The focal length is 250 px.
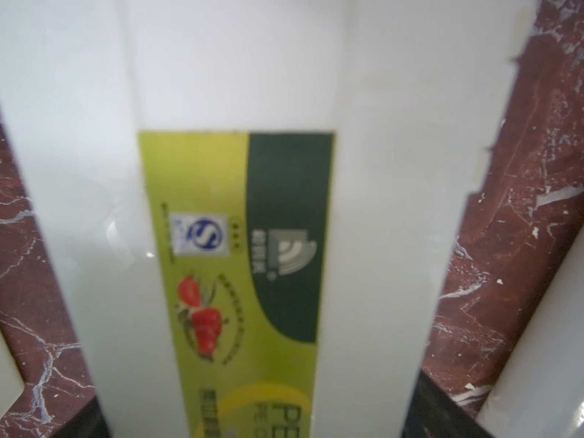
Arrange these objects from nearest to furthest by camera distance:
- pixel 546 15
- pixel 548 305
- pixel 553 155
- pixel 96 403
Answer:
1. pixel 96 403
2. pixel 546 15
3. pixel 553 155
4. pixel 548 305

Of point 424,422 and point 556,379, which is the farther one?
point 556,379

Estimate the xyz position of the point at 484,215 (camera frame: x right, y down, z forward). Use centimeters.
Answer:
(13.3, -0.2, 18.5)

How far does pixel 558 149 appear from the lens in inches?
6.93

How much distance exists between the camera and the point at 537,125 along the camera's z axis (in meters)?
0.169

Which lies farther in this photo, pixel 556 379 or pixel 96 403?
pixel 556 379

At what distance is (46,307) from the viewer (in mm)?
162

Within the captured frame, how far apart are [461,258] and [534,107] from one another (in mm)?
99

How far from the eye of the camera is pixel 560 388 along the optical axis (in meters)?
0.186

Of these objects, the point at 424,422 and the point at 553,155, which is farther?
the point at 553,155

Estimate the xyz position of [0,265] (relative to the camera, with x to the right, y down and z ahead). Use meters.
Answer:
(-0.198, 0.029, 0.149)

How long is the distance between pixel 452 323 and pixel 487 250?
0.061m

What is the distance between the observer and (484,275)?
0.201 meters

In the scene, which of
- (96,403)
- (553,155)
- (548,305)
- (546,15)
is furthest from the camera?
(548,305)

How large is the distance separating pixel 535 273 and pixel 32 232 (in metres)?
0.361

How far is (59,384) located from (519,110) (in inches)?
14.92

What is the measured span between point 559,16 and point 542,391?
0.739 ft

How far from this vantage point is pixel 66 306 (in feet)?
0.539

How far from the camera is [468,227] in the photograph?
18.6cm

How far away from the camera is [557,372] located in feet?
0.614

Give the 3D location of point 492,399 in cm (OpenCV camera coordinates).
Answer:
(16.9, 14.3, 22.8)

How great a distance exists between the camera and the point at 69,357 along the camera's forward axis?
17.7 centimetres

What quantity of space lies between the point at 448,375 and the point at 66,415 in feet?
1.087
